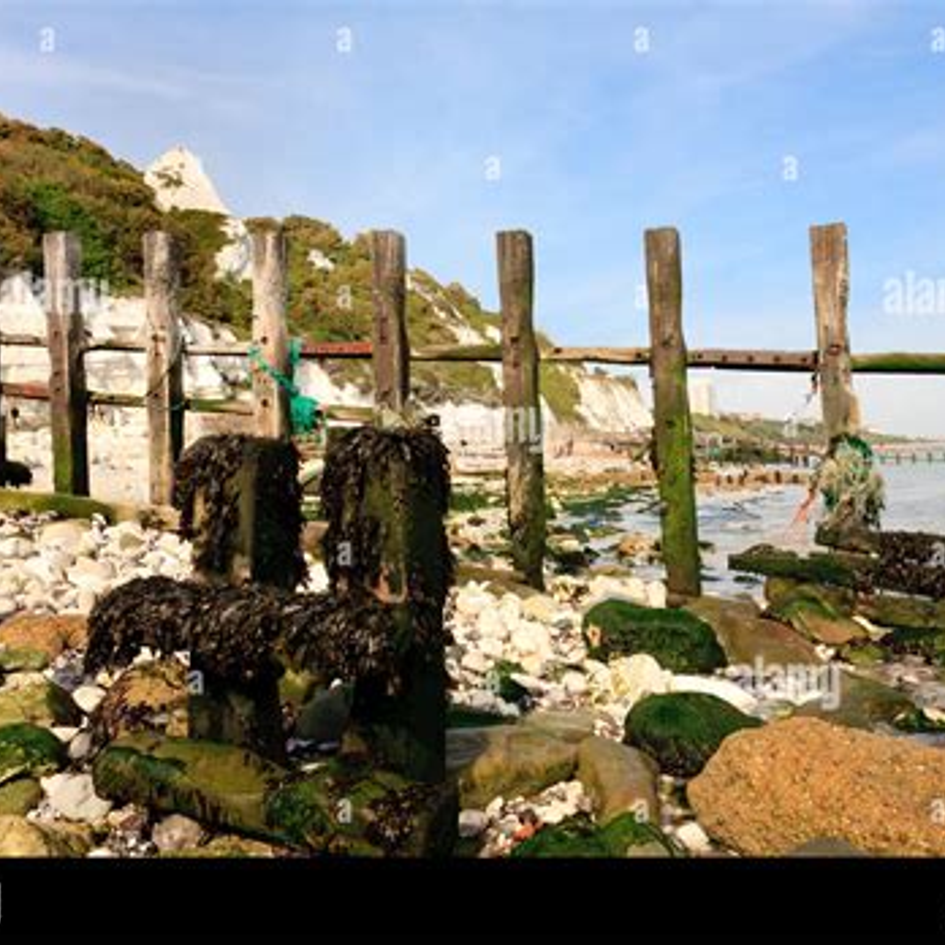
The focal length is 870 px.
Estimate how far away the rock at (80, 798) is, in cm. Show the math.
Endpoints: (45, 802), (110, 802)
Real size ≈ 27.8 cm
Apparent size = 110 − 45 = 65 px
Distance = focal length × real size / apparent size = 870 × 27.8 / 65 = 372.1 cm
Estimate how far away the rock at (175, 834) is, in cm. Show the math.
Endpoints: (151, 835), (206, 835)
Real size ≈ 21.9 cm
Apparent size = 206 − 151 = 55 px
Distance = focal length × real size / apparent size = 870 × 21.9 / 55 = 346.4 cm
